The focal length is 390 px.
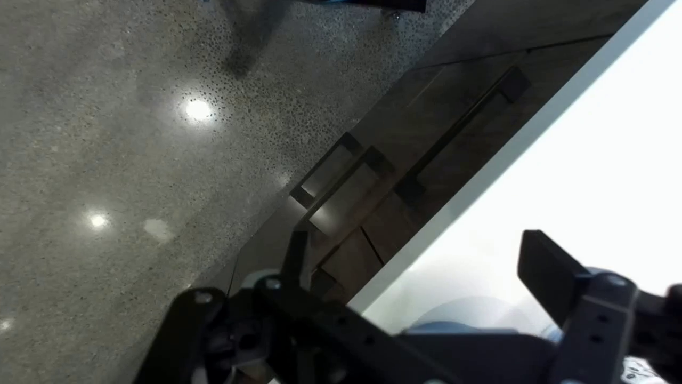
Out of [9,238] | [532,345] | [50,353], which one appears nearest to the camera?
[532,345]

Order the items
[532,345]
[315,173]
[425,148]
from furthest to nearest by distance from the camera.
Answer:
[315,173] → [425,148] → [532,345]

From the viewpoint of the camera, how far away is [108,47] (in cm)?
107.6

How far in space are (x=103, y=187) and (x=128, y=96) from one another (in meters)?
0.287

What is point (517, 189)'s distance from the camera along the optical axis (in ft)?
1.312

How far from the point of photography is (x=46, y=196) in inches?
45.69

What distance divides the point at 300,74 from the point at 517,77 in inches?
31.09

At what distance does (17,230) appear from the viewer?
3.857ft

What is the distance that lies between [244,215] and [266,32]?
22.07 inches

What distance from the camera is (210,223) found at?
125.9 centimetres

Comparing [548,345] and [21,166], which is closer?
[548,345]

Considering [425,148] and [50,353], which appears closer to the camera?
[425,148]

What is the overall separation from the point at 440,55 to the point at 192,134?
2.446 feet

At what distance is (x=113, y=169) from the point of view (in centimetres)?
116.7

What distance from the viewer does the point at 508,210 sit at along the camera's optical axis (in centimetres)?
40.5

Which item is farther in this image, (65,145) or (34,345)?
(34,345)

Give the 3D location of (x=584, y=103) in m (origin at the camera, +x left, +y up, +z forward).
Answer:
(-0.237, 0.089, 0.385)

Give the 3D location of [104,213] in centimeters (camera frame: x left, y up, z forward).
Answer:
(73.4, -5.9, 119.9)

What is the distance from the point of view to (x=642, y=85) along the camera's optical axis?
1.272 ft

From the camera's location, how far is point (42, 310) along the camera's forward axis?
1.255 m

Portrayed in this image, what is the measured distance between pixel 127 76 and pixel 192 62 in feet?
0.601

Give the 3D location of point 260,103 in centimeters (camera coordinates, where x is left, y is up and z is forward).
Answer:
(25.0, 27.6, 118.1)

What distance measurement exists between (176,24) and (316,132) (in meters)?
0.490
